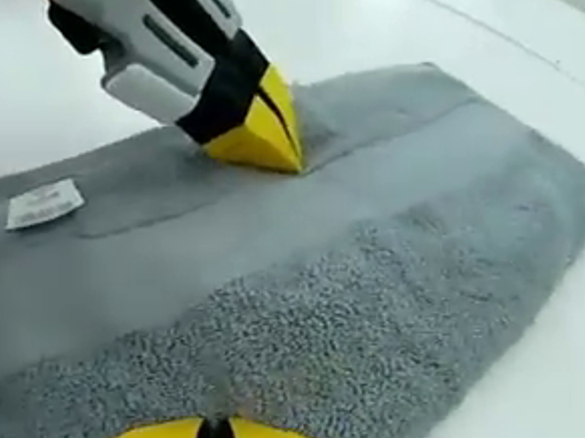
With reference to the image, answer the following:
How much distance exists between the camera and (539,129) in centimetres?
28.6

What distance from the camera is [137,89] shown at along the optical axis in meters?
0.136

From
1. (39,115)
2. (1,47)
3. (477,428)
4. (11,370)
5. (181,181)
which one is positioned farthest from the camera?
(1,47)

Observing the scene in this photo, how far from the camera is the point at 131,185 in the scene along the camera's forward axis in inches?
6.78

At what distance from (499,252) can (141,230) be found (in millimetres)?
147

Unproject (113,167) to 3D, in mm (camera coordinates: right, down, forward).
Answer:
(-81, -24, 180)

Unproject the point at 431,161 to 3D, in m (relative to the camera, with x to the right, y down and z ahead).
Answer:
(0.071, -0.028, 0.205)

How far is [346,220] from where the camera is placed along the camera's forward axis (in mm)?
171

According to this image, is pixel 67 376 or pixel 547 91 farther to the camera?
pixel 547 91

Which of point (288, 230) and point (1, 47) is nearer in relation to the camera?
point (288, 230)

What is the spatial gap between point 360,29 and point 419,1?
7.50 inches

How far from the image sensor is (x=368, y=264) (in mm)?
156

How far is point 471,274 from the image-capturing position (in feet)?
0.514

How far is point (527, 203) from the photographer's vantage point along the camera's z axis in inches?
7.49

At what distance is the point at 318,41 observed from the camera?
34.1 centimetres

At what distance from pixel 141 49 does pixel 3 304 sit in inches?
4.03

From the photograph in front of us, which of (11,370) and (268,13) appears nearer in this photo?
(11,370)

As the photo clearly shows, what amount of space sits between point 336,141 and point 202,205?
0.082 metres

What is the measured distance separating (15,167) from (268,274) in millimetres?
157

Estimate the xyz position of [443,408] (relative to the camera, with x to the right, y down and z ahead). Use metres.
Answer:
(0.052, 0.061, 0.124)

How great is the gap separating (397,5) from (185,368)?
1.587ft

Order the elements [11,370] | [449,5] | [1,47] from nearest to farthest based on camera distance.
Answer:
1. [11,370]
2. [1,47]
3. [449,5]

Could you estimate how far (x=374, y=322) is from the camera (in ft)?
0.451
